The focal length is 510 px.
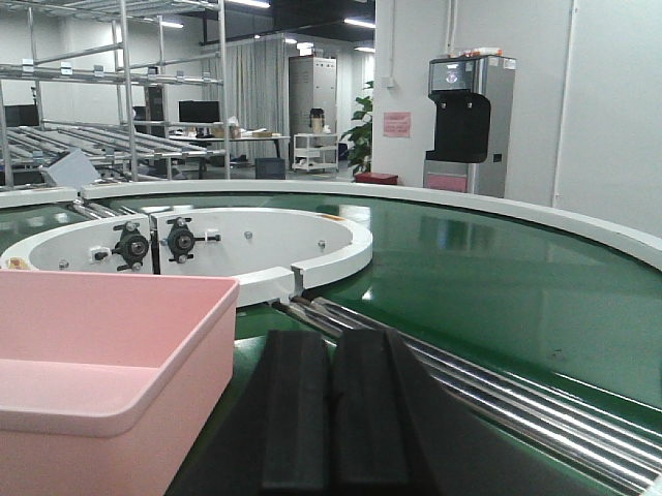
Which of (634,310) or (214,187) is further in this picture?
(214,187)

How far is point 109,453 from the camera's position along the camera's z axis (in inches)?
11.90

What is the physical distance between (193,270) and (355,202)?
1.776 ft

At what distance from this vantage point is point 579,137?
119.76 inches

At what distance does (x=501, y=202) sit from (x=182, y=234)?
81.2cm

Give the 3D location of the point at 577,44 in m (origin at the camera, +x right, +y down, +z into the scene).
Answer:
(1.436, -1.077, 2.974)

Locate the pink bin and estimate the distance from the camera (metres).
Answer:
(109,362), 0.536 metres

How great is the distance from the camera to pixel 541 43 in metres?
3.09

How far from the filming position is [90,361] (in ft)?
1.76

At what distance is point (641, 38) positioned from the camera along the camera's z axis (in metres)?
2.77

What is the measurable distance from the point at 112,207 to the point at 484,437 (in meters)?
1.46

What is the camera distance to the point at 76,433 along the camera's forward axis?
29.7 cm

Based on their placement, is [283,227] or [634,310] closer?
[634,310]

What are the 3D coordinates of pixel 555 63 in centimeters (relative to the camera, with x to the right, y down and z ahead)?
(134.7, -99.6, 305.5)

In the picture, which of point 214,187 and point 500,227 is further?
point 214,187

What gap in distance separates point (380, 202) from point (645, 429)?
1.11 meters

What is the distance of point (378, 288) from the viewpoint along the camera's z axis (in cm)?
79.4

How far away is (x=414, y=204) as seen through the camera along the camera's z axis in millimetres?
1506
